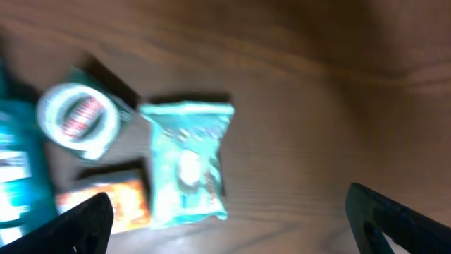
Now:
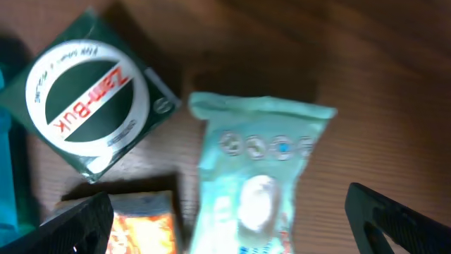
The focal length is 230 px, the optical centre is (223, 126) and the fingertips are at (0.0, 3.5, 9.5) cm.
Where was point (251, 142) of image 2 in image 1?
[180, 132]
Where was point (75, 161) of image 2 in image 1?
[79, 153]
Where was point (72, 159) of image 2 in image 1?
[76, 153]
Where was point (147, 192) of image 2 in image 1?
[124, 170]
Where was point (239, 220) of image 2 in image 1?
[179, 179]
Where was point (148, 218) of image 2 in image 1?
[125, 183]
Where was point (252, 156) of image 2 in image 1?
[182, 140]
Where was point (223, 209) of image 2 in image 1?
[167, 174]
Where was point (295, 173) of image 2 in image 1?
[212, 148]
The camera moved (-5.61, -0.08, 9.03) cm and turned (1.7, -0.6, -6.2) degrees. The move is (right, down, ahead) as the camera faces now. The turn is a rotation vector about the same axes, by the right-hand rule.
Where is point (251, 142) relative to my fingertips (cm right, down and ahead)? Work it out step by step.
In image 1: (180, 132)
Lens distortion: small
With the camera's turn undone = (180, 132) rotated by (-1.7, 0.6, 6.2) degrees = (182, 134)
Disparity in x = 182 - 251 = -69 px
Pixels from centre = 182 - 223 = -41 px
Depth = (focal length * move right - pixels from centre * move ahead) / disparity = (230 * (-5.61) - (-41) * 9.03) / (-69) = (-1290.3 - (-370.23)) / (-69) = -920.07 / (-69) = 13.3 cm
Right of the camera = (x - centre x) * depth / focal length = (251 - 223) * 13.3 / 230 = 1.6 cm
Down from the camera = (y - centre y) * depth / focal length = (142 - 126) * 13.3 / 230 = 0.9 cm
Offset = (right, down, depth) - fingertips = (1.6, 0.9, 13.3) - (0.0, 3.5, 9.5) = (1.6, -2.6, 3.8) cm
Would closing now pinch that exact spot? no
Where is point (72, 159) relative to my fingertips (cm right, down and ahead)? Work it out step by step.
In image 1: (76, 153)
Lens distortion: small
With the camera's turn undone = (76, 153) rotated by (-1.7, 0.6, 6.2) degrees = (77, 144)
Disparity in y = 144 - 159 = -15 px
Pixels from centre = 144 - 126 = 18 px
Depth = (focal length * move down - pixels from centre * move ahead) / disparity = (230 * (-0.08) - 18 * 9.03) / (-15) = (-18.4 - 162.54) / (-15) = -180.94 / (-15) = 12.1 cm
Right of the camera ~ -8.1 cm
Down from the camera ~ 1.8 cm
Offset = (right, down, depth) - fingertips = (-8.1, 1.8, 12.1) - (0.0, 3.5, 9.5) = (-8.1, -1.7, 2.6) cm
Would closing now pinch that exact spot? no
